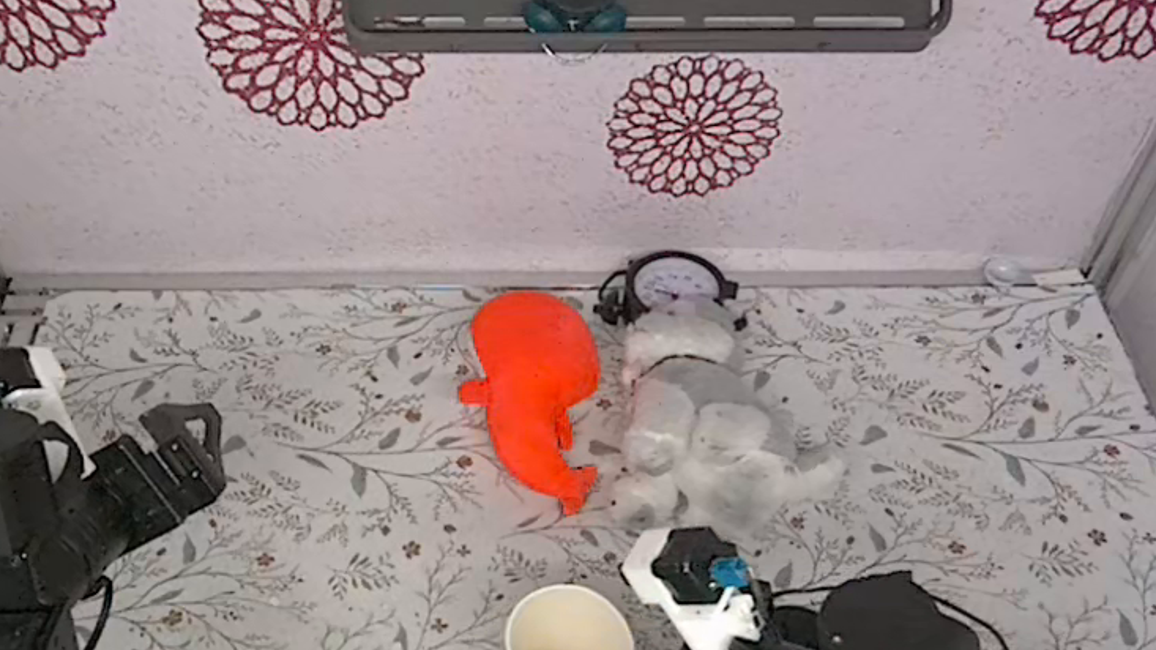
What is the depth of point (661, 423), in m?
0.97
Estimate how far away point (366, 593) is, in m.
1.01
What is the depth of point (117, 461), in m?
0.70
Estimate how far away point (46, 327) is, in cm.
120.5
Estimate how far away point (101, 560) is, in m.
0.68
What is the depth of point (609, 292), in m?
1.22
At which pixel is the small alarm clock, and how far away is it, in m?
(652, 278), 1.216 m
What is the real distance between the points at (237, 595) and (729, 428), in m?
0.44
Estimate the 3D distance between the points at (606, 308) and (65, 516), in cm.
66.3
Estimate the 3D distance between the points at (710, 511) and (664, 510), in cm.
4.1
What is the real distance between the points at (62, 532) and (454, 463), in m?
0.47
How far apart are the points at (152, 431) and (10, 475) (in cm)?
12.8
